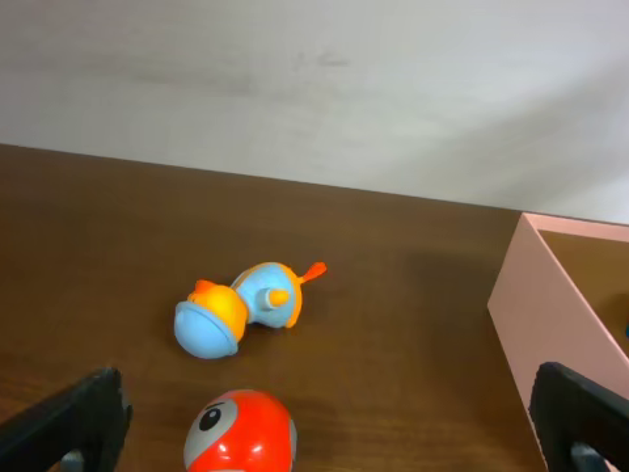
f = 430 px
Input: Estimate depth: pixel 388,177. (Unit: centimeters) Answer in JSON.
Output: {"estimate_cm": 61.8}
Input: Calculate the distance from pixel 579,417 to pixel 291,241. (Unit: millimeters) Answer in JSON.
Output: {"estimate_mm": 414}
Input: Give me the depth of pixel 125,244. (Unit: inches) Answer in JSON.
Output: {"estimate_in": 17.8}
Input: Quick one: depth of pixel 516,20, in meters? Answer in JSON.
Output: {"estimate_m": 0.503}
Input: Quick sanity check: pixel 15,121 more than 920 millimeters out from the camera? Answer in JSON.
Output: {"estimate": false}
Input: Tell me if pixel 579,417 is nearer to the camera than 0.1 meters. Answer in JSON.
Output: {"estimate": true}
